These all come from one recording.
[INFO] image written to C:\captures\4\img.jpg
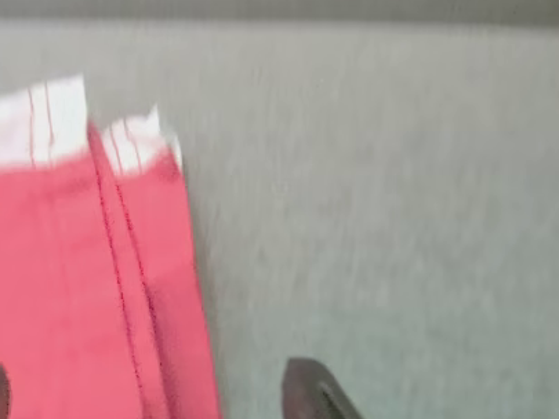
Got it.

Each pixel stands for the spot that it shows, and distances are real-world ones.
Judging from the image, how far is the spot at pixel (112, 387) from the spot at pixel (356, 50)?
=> Around 17.1 cm, point to point.
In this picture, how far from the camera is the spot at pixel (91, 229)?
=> Close to 16.5 cm.
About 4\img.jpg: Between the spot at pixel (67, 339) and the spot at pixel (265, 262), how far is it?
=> They're about 6.0 cm apart.
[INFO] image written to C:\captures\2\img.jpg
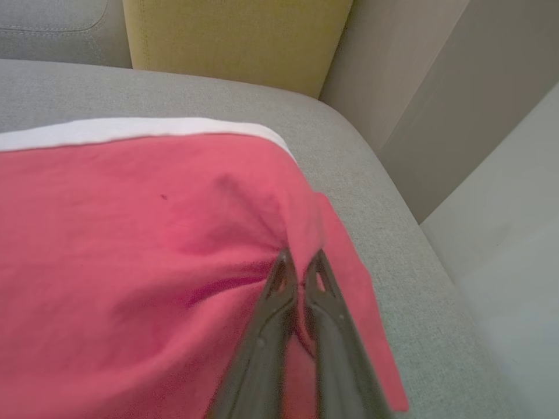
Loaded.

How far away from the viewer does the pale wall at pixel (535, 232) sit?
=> About 41.5 cm from the camera.
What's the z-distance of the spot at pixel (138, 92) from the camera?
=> Depth: 30.0 cm.
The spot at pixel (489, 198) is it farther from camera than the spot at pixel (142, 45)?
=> yes
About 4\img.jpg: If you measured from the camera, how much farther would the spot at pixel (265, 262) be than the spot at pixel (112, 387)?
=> 5.2 cm more distance.
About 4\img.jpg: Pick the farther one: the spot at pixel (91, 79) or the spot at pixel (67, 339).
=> The spot at pixel (91, 79).
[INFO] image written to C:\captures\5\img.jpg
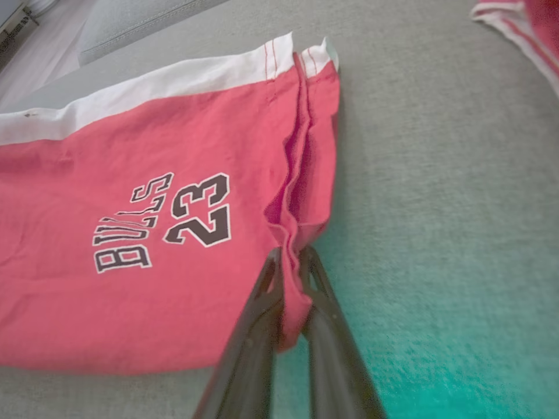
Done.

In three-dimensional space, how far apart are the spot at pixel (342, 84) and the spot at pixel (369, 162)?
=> Looks like 5.5 cm.
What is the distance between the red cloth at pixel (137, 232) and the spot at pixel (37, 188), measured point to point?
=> Close to 8.7 cm.
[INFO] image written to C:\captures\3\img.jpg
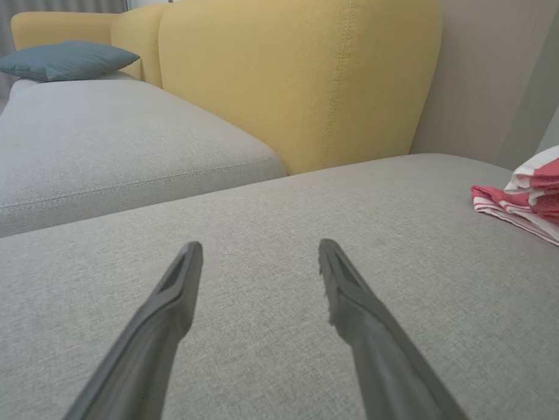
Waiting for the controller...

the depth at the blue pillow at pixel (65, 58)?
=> Somewhere near 121.4 cm.
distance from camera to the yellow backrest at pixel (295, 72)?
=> Roughly 60.0 cm.
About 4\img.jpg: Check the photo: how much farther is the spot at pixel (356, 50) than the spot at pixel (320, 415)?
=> Something like 16.5 cm.
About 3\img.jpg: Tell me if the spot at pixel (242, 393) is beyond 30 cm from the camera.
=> no
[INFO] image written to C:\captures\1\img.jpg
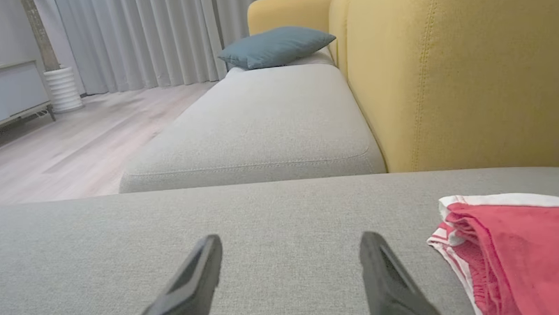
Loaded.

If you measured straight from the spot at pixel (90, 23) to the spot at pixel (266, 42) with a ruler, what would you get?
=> Somewhere around 287.4 cm.
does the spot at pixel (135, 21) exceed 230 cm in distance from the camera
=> yes
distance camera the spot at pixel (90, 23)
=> Estimated at 383.3 cm.
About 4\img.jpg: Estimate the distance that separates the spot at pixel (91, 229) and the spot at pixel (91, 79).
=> ~9.8 cm
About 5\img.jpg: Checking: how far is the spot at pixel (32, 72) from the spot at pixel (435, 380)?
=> About 244.9 cm, straight-line.
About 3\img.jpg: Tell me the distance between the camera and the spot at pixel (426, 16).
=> The depth is 57.8 cm.
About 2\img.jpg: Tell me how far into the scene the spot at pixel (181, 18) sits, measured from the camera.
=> Maybe 38.1 cm.
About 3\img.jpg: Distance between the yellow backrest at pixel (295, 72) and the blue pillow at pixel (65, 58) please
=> Around 119.7 cm, point to point.
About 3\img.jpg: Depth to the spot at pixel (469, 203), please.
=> 35.9 cm.
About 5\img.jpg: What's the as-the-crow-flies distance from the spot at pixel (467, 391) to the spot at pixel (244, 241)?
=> Roughly 9.0 cm in a straight line.
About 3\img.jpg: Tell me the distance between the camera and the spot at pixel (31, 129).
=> That's 55.7 cm.
